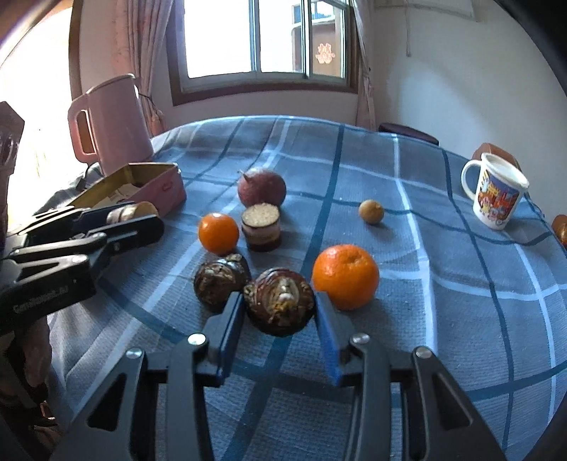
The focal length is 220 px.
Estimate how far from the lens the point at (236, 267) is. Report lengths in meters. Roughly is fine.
0.15 meters
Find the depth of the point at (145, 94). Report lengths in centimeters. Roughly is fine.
71 centimeters
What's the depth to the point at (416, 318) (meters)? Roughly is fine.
0.13 meters
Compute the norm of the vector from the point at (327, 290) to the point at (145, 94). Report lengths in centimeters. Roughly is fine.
114 centimeters
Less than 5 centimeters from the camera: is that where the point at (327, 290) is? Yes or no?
no
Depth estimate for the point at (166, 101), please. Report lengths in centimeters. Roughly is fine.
87 centimeters
